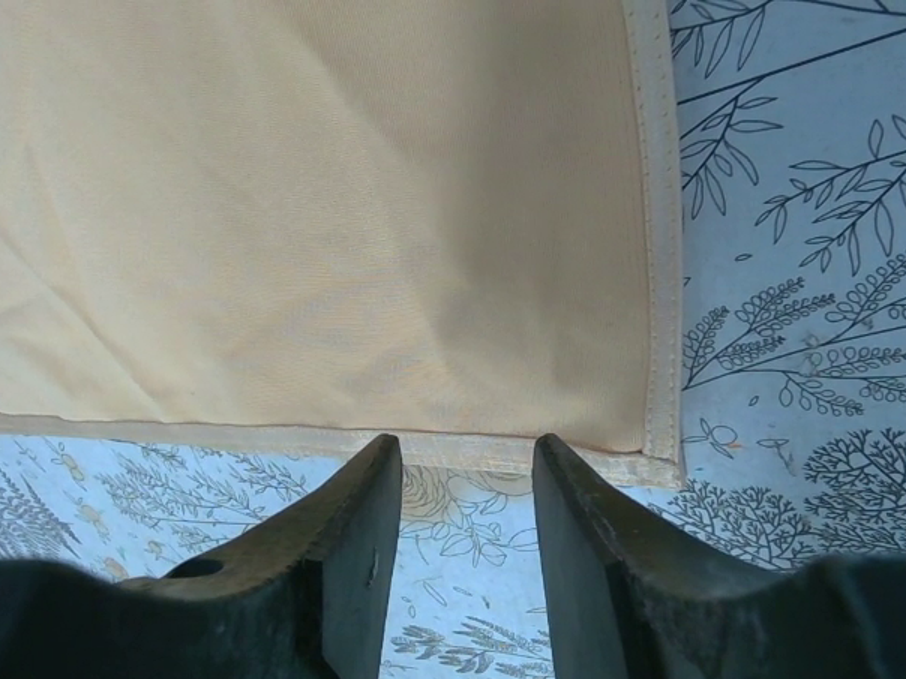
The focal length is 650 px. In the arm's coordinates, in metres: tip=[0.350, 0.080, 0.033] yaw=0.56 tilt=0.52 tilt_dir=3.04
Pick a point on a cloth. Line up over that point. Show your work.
Cloth: pixel (231, 216)
Going straight down, the gripper lands at: (514, 380)
Offset right in the picture ≈ -0.087 m
Offset up in the picture ≈ 0.034 m
Picture right, in the arm's axes = (cos(yaw), sin(yaw)) = (cos(0.56), sin(0.56)) = (0.847, 0.531)
Picture up, in the arm's axes = (-sin(yaw), cos(yaw)) = (-0.531, 0.847)
Move = offset right × picture right + offset up × picture up = -0.087 × (0.847, 0.531) + 0.034 × (-0.531, 0.847) = (-0.092, -0.017) m
Target = tip + move = (0.350, 0.080) + (-0.092, -0.017) = (0.258, 0.063) m
Distance to move = √((-0.092)² + (-0.017)²) = 0.094 m
Lined up already (within 0.02 m)? 0.094 ≥ 0.02, so no
